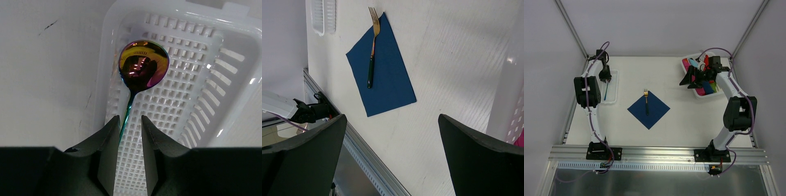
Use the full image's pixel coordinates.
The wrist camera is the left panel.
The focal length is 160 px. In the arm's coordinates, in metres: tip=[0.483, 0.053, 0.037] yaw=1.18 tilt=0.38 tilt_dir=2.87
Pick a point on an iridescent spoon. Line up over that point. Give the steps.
Iridescent spoon: pixel (143, 65)
Going straight down, the gripper lands at: (131, 110)
Error right in the picture ~ 0.011 m
Error up in the picture ~ 0.053 m
Picture right, in the arm's axes = (cos(yaw), sin(yaw)) = (cos(1.18), sin(1.18)) = (0.381, 0.925)
Picture up, in the arm's axes = (-sin(yaw), cos(yaw)) = (-0.925, 0.381)
Move = error right * picture right + error up * picture up = 0.011 * (0.381, 0.925) + 0.053 * (-0.925, 0.381) = (-0.045, 0.030) m
Target = tip + move = (0.483, 0.053) + (-0.045, 0.030) = (0.438, 0.083) m
Distance to move = sqrt((-0.045)**2 + 0.030**2) = 0.054 m
Lined up already (within 0.02 m)? 0.054 >= 0.02, so no
